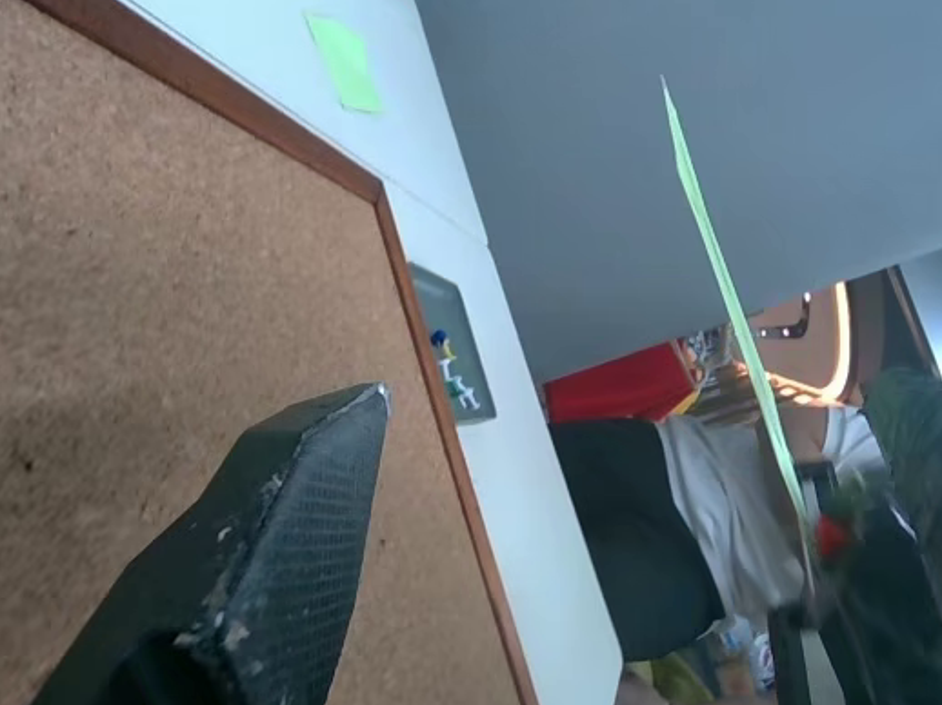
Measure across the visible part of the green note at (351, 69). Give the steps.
Physical span ~ 6.5 cm
Endpoints: (329, 19), (370, 112)
Apparent span = sqrt((370 - 329)**2 + (112 - 19)**2) = 102 px
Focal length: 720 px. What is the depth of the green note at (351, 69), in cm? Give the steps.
Distance from the camera = focal length * physical span / apparent span = 720 * 6.5 / 102 = 45.9 cm
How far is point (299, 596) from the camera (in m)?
0.070
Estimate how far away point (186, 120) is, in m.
0.226
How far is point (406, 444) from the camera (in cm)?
31.9
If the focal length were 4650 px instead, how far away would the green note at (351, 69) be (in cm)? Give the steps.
Distance from the camera = focal length * physical span / apparent span = 4650 * 6.5 / 102 = 296.3 cm
